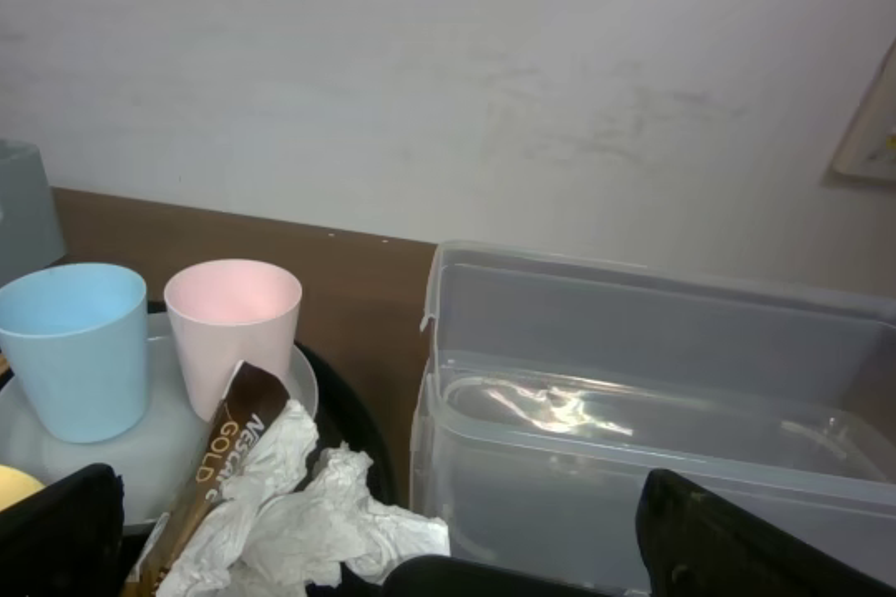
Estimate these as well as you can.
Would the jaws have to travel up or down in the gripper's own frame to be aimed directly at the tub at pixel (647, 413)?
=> down
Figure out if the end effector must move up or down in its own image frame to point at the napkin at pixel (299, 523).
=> down
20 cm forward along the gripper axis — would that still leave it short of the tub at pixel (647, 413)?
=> yes
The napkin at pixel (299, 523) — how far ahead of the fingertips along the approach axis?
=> ~9.4 cm
